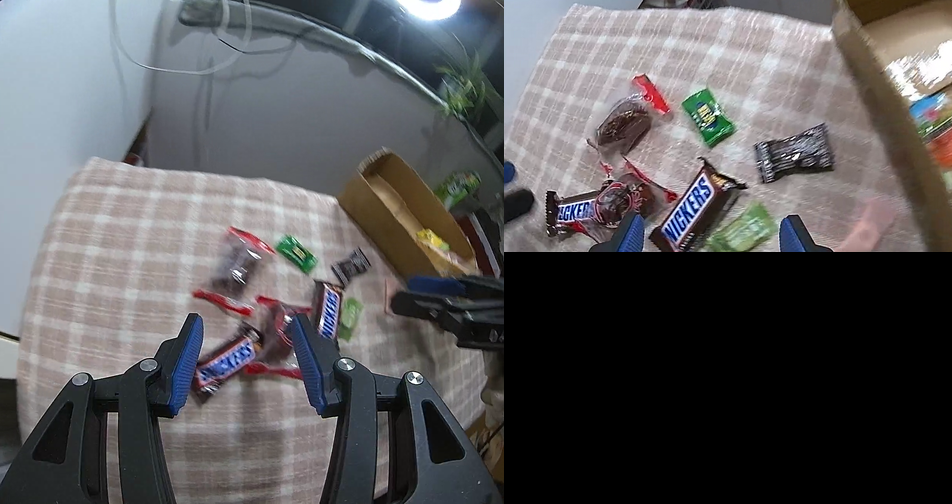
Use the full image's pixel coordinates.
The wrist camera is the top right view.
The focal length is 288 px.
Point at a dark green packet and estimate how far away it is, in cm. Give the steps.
Position in the image: (708, 116)
Edges: (695, 125), (721, 108)
Size in the image = sqrt((721 - 695)**2 + (125 - 108)**2) = 31 px
Real size ~ 2.3 cm
Depth = focal length * real size / size in the image = 288 * 2.3 / 31 = 21.4 cm
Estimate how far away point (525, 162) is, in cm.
27.9
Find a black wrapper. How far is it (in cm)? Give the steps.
Position in the image: (794, 153)
Edges: (756, 164), (830, 146)
Size in the image = sqrt((830 - 756)**2 + (164 - 146)**2) = 76 px
Real size ~ 5.1 cm
Depth = focal length * real size / size in the image = 288 * 5.1 / 76 = 19.3 cm
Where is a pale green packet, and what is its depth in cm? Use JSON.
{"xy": [743, 234], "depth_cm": 17.9}
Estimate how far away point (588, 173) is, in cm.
24.2
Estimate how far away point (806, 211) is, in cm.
17.4
